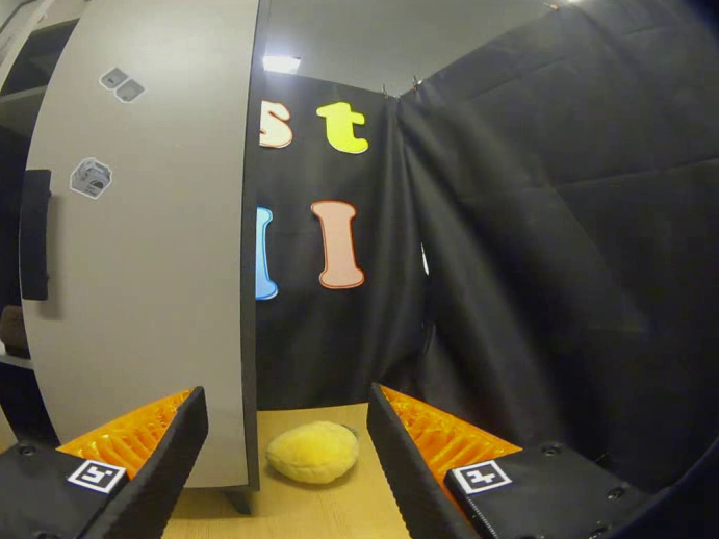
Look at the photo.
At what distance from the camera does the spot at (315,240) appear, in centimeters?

109.2

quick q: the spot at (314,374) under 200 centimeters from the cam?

Yes.

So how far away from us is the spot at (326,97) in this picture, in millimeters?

1167

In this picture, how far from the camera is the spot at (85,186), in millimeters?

216

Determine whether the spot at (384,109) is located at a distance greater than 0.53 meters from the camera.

Yes.

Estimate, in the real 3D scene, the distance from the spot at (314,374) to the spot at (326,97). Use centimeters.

119.4

